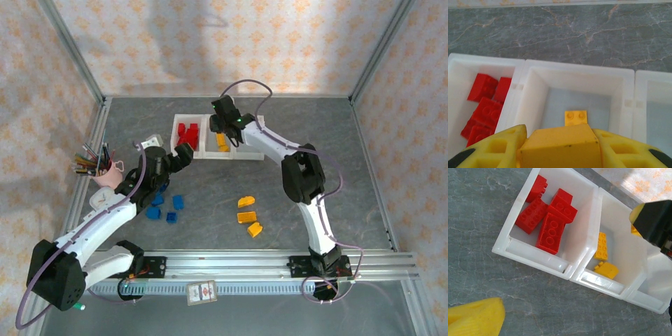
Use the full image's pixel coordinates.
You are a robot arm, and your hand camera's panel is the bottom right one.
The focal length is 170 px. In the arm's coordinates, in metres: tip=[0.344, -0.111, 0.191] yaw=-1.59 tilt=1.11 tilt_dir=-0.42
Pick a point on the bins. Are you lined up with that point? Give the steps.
Bins: pixel (592, 221)
Spot straight below the gripper: (503, 324)
Error right in the image ≈ 0.085 m
Error up in the image ≈ 0.153 m
Image right, in the arm's axes = (cos(yaw), sin(yaw)) = (cos(-1.59), sin(-1.59)) = (-0.019, -1.000)
Image up, in the arm's axes = (-sin(yaw), cos(yaw)) = (1.000, -0.019)
Move = error right * image right + error up * image up = 0.085 * (-0.019, -1.000) + 0.153 * (1.000, -0.019) = (0.151, -0.088) m
Goal = tip + move = (0.344, -0.111) + (0.151, -0.088) = (0.495, -0.199) m
Distance to move = sqrt(0.151^2 + (-0.088)^2) = 0.175 m
Lined up (within 0.02 m)? 0.175 >= 0.02, so no
